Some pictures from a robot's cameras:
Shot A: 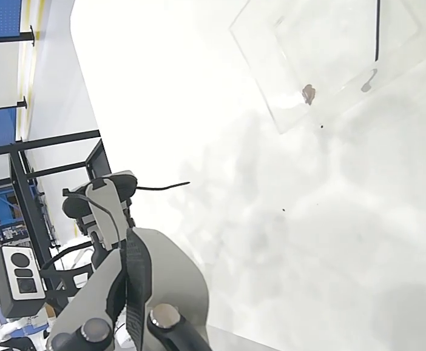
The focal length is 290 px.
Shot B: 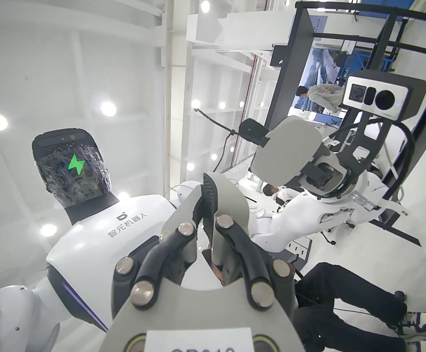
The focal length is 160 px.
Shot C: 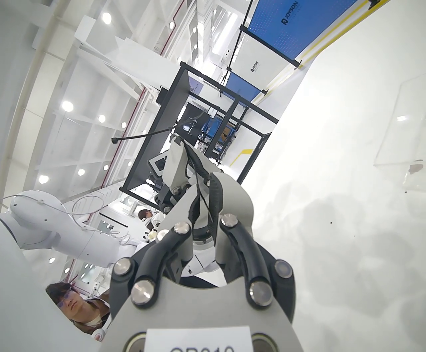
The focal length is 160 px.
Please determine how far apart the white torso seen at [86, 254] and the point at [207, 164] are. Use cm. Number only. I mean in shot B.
424.4
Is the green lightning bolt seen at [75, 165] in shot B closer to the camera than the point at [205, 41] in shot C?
Yes
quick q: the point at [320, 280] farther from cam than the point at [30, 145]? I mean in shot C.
No
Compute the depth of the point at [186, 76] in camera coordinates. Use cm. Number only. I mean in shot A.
37.1
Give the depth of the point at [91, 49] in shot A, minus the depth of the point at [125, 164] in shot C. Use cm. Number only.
-472.3
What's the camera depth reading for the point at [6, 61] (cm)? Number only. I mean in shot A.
278.7
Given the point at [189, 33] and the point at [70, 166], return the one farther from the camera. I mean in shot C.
point at [189, 33]
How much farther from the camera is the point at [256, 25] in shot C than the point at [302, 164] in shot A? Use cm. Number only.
177.7
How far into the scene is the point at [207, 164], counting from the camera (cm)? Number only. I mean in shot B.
449.4
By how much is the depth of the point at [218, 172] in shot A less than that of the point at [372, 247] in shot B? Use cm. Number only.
93.0
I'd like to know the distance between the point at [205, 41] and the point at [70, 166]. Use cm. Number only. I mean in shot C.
499.6
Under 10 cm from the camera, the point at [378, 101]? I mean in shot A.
No
